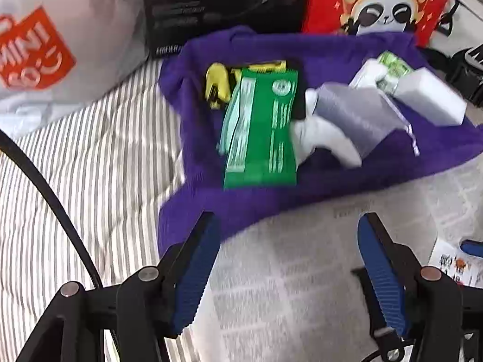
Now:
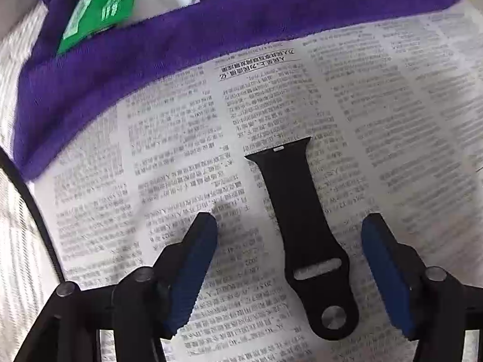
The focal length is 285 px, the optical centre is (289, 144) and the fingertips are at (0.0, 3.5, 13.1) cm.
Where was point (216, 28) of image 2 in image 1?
[338, 188]
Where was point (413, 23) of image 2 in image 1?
[443, 178]
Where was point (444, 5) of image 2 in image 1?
[466, 161]
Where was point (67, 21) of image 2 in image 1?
[218, 145]
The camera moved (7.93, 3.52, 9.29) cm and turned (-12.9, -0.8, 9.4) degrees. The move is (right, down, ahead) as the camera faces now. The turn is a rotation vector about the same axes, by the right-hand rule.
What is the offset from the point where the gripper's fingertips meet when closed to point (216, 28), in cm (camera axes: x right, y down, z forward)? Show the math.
Match in image 1: (338, 188)
Lens distortion: noticeable, but triangulation still works here
Corrected for the turn = (338, 188) rotated by (12.9, 0.8, -9.4) degrees = (343, 115)
Disparity in x = 343 - 216 = 127 px
Pixels from centre = 343 - 289 = 54 px
Depth = (focal length * move right - pixels from centre * move ahead) / disparity = (285 * 7.93 - 54 * 9.29) / 127 = (2260.05 - 501.66) / 127 = 1758.39 / 127 = 13.8 cm
Right of the camera ≈ -3.9 cm
Down from the camera ≈ -6.1 cm
Offset = (right, down, depth) - fingertips = (-3.9, -6.1, 13.8) - (0.0, 3.5, 13.1) = (-3.9, -9.6, 0.7) cm
Between the fingers? no
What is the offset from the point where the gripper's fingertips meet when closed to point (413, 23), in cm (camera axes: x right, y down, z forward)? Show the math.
Match in image 1: (443, 178)
Lens distortion: too large to triangulate
Depth ≈ 17.5 cm
Right of the camera ≈ 8.8 cm
Down from the camera ≈ -8.6 cm
Offset = (right, down, depth) - fingertips = (8.8, -8.6, 17.5) - (0.0, 3.5, 13.1) = (8.8, -12.1, 4.4) cm
Between the fingers? no
